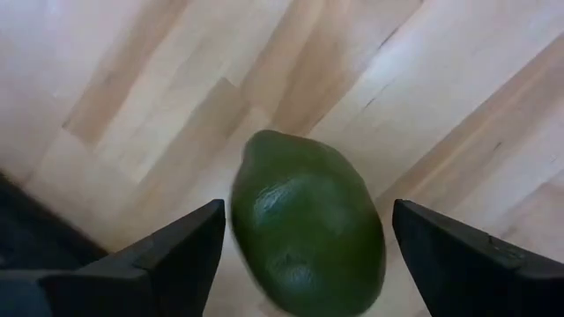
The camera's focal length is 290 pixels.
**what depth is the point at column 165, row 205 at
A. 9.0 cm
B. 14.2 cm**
B.

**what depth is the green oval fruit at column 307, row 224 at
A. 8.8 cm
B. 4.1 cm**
A.

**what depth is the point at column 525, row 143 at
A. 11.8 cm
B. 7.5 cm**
A.

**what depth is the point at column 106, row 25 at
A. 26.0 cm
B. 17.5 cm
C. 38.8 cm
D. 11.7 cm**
D.

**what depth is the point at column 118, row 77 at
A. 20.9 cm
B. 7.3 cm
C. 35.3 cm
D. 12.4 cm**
D.

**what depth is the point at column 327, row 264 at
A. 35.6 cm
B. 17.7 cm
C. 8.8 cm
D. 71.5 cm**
C.

